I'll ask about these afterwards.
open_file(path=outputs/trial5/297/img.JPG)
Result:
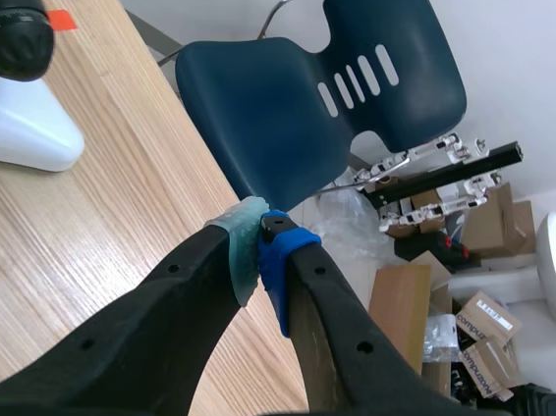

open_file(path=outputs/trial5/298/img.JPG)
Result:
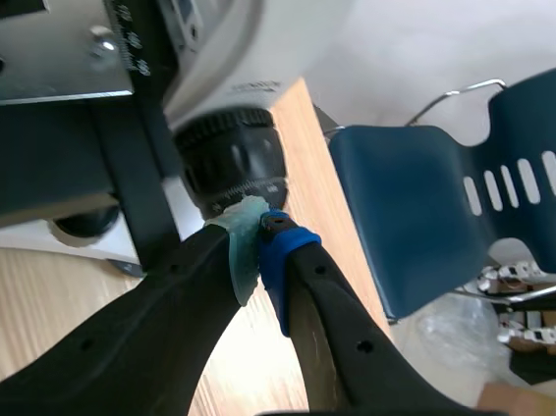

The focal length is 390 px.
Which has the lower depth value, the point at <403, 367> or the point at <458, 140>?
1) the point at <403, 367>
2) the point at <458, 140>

1)

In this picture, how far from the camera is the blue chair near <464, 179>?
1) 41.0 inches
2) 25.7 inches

1)

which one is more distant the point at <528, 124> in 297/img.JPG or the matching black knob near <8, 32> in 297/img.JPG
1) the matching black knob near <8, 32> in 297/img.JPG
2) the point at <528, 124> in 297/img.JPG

2)

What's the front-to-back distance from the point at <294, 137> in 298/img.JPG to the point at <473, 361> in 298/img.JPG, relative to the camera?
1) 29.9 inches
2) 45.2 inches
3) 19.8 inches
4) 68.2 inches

2)

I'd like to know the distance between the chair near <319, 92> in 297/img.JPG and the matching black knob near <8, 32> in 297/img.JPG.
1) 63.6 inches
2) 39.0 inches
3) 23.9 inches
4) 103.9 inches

2)

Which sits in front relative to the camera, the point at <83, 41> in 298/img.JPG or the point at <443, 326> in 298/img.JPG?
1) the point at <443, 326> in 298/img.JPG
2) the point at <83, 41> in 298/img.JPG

2)

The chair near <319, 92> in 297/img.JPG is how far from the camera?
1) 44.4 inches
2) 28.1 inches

1)

